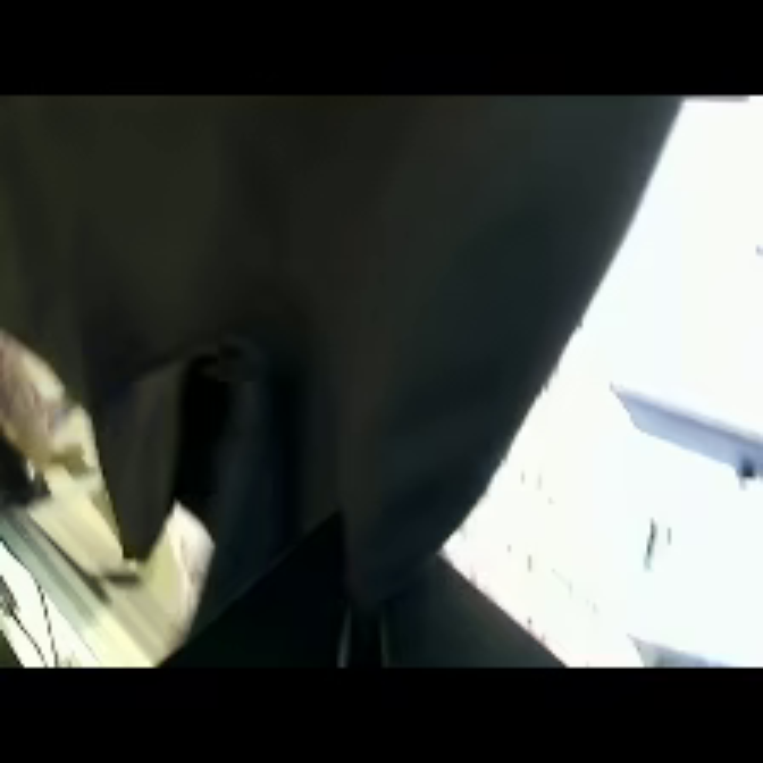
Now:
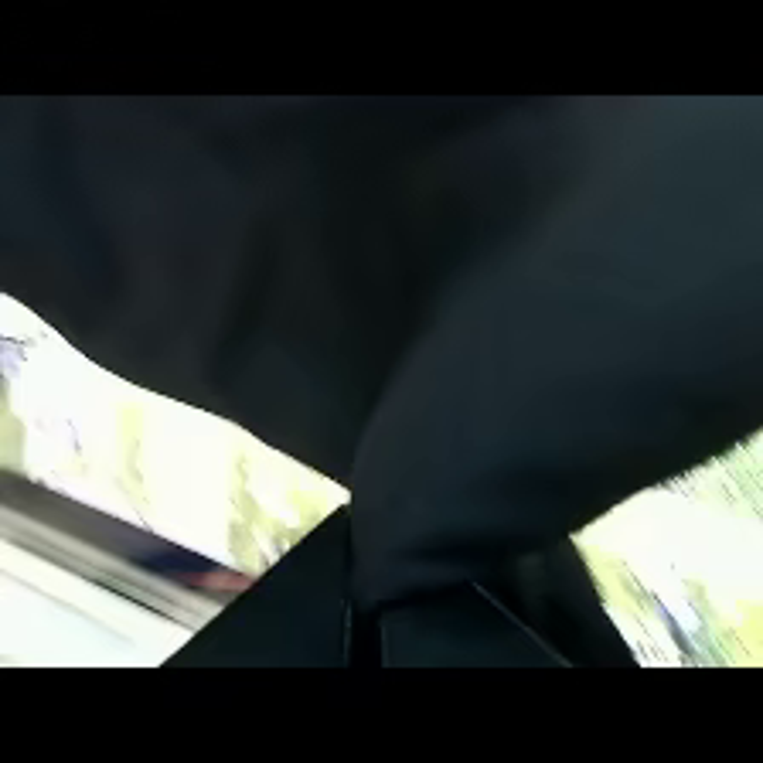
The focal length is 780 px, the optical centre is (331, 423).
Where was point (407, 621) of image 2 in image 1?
on the gripper
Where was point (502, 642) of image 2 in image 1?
on the gripper
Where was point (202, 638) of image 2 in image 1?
on the gripper
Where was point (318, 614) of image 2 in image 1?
on the gripper
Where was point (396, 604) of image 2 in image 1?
on the gripper
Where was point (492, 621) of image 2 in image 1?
on the gripper
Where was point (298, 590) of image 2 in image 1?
on the gripper
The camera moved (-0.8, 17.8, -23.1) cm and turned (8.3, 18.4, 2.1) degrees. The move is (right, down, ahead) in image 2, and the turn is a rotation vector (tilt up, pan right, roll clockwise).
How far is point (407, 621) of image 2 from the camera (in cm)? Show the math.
Match in image 1: it moves with the camera, so can't triangulate
Depth by eye: about 11.4 cm
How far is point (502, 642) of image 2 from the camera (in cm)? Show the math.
Match in image 1: it moves with the camera, so can't triangulate
Depth by eye: about 10.5 cm
